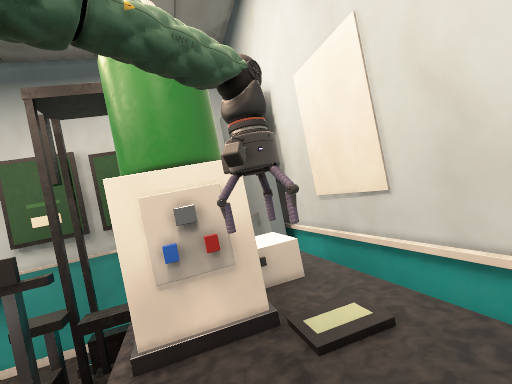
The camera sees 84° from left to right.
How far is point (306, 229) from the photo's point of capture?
6.717 ft

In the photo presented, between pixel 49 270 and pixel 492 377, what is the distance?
3.519 meters

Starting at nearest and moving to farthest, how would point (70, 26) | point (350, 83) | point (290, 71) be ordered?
point (70, 26)
point (350, 83)
point (290, 71)

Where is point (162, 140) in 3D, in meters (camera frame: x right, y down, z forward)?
(-0.285, -0.157, 0.863)

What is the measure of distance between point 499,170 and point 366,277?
0.583 meters

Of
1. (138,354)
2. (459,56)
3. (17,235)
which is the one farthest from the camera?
(17,235)

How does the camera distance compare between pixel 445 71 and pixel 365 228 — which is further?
pixel 365 228

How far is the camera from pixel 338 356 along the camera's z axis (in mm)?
687

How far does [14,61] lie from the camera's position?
2.910 meters

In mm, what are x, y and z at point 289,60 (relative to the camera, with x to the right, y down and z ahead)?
(223, -874, 1881)

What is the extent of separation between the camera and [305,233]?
212.5 centimetres

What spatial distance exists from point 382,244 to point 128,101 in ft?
3.887

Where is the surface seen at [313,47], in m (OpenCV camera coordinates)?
(0.323, -0.811, 1.589)

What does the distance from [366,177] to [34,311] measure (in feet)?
11.106

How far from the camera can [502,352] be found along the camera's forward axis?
59.3 centimetres

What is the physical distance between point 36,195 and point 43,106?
4.008 ft

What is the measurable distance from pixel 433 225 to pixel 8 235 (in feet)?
11.668

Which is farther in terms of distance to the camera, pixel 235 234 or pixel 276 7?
pixel 276 7

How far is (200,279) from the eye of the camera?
2.801 feet

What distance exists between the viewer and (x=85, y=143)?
3.066m

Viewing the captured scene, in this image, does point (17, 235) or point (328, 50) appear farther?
point (17, 235)

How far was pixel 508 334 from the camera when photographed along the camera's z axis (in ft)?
2.114

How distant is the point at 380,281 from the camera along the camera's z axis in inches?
42.49
